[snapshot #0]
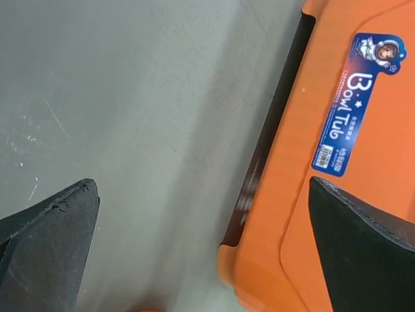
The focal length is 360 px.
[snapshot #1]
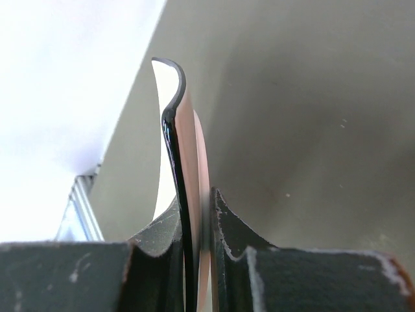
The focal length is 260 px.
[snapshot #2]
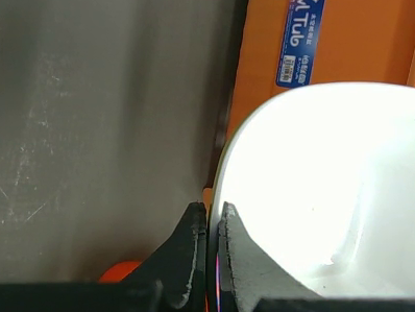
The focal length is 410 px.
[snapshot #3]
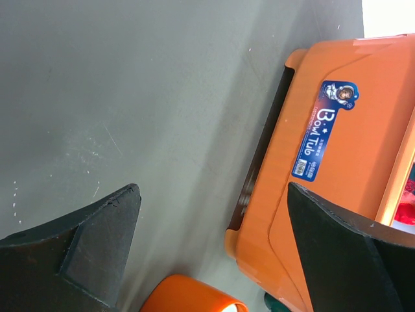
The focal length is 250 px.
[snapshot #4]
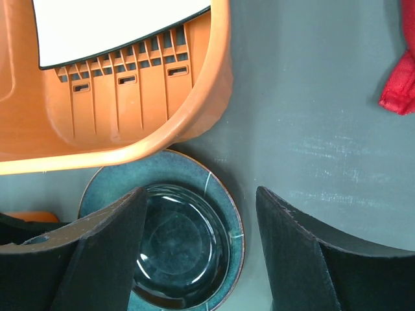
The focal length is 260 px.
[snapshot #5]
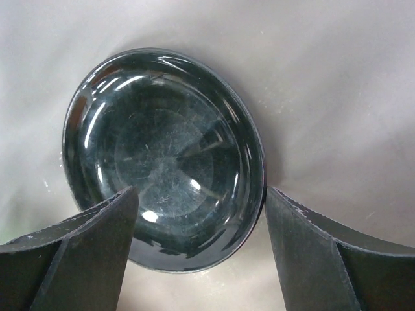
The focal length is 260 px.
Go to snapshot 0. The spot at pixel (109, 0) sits 190 millimetres from the camera.
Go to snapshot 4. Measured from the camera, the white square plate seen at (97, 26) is 277 millimetres away.
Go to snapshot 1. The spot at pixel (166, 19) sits 402 millimetres from the camera.
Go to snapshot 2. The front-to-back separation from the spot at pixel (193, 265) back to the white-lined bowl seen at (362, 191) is 78 millimetres.
